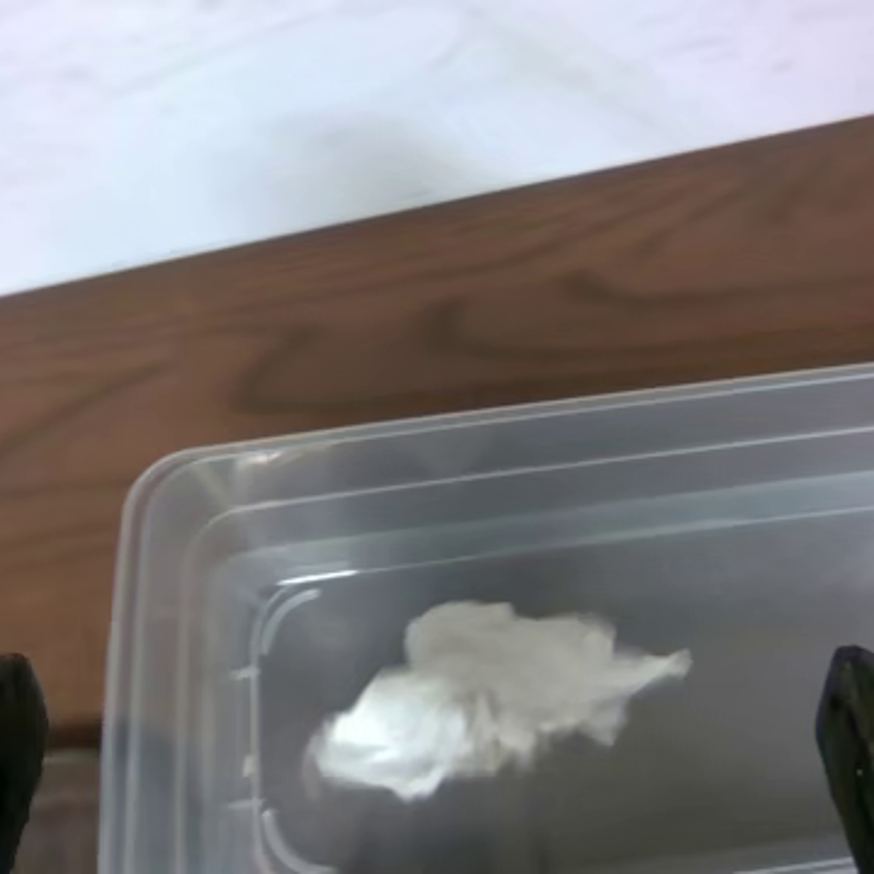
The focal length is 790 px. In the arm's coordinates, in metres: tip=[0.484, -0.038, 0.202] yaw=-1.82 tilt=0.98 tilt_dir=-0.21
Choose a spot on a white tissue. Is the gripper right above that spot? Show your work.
White tissue: at (511, 680)
Going straight down, the gripper lands at: (457, 843)
Offset right in the picture ≈ 0.019 m
Offset up in the picture ≈ 0.044 m
Picture right, in the arm's axes = (cos(yaw), sin(yaw)) = (cos(-1.82), sin(-1.82)) = (-0.247, -0.969)
Picture up, in the arm's axes = (-sin(yaw), cos(yaw)) = (0.969, -0.247)
Move = offset right × picture right + offset up × picture up = 0.019 × (-0.247, -0.969) + 0.044 × (0.969, -0.247) = (0.038, -0.029) m
Target = tip + move = (0.484, -0.038) + (0.038, -0.029) = (0.522, -0.067) m
Distance to move = √(0.038² + (-0.029)²) = 0.048 m
Lined up (within 0.02 m)? 0.048 ≥ 0.02, so no
